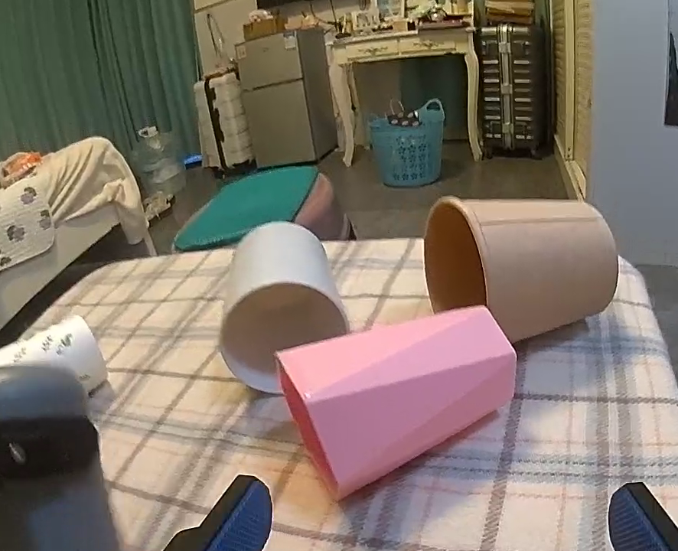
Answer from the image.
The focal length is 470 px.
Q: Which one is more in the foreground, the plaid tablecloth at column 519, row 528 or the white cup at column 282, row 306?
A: The plaid tablecloth
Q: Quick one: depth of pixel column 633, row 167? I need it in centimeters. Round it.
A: 108cm
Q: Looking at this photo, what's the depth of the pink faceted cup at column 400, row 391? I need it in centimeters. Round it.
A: 18cm
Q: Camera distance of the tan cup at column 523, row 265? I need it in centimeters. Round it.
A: 21cm
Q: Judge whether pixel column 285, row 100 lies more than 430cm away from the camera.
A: No
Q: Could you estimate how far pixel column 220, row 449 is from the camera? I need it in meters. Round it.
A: 0.24m
